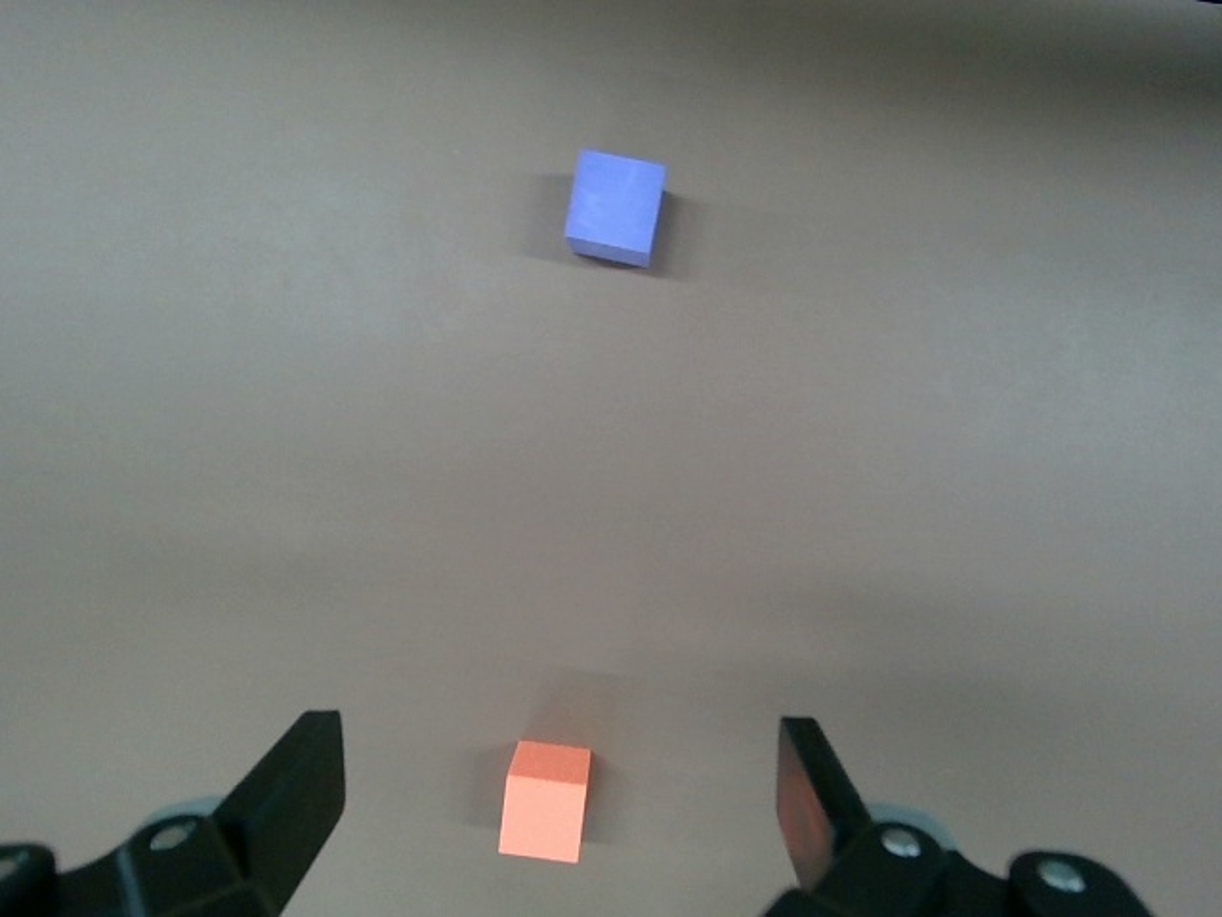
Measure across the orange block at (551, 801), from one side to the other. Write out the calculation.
Physical span ≈ 6.0 cm
Edges: (504, 795), (584, 806)
Span in the image = √((584 − 504)² + (806 − 795)²) = 81 px
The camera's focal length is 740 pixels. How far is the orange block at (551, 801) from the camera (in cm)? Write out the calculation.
Depth = focal length × physical span ÷ span in the image = 740 × 6.0 ÷ 81 = 54.8 cm
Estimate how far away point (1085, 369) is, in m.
0.57
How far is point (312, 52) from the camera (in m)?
0.55
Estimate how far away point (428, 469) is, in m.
0.58
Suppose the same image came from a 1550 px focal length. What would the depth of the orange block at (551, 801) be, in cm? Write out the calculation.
Depth = focal length × physical span ÷ span in the image = 1550 × 6.0 ÷ 81 = 114.8 cm
